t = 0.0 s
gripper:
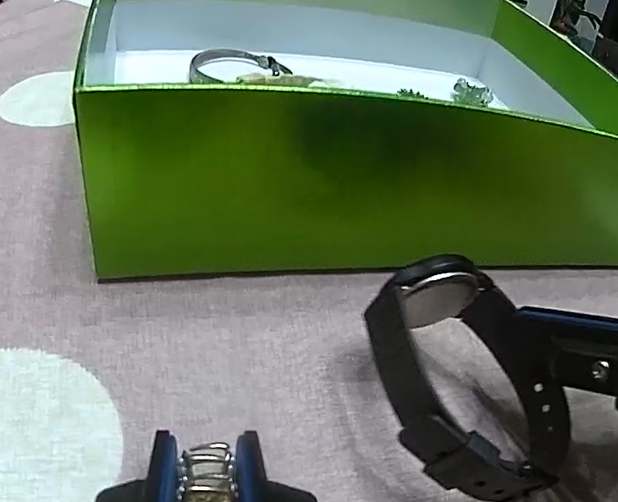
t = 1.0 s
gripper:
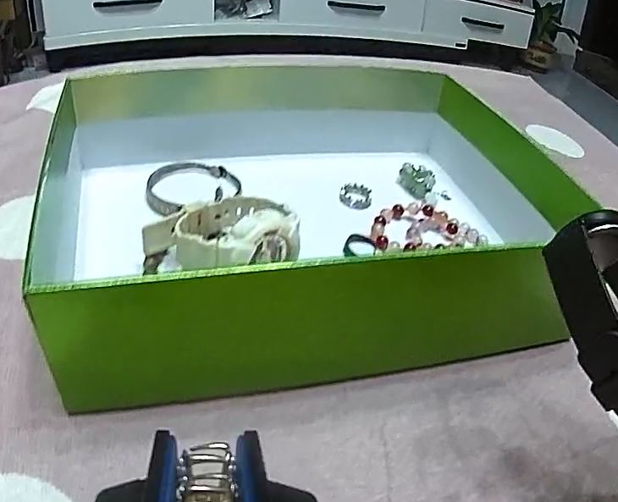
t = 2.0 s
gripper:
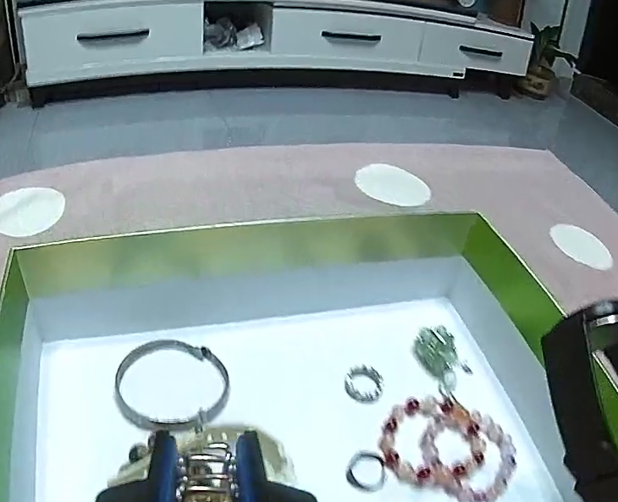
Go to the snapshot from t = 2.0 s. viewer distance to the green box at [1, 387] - 18 cm
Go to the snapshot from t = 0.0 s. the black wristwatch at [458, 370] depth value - 17 cm
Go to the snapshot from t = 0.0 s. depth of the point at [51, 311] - 16 cm
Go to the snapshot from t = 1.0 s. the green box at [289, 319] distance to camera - 19 cm
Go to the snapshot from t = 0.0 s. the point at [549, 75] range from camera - 31 cm
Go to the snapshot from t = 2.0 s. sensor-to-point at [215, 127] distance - 156 cm
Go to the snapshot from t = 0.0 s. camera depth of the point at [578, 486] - 15 cm
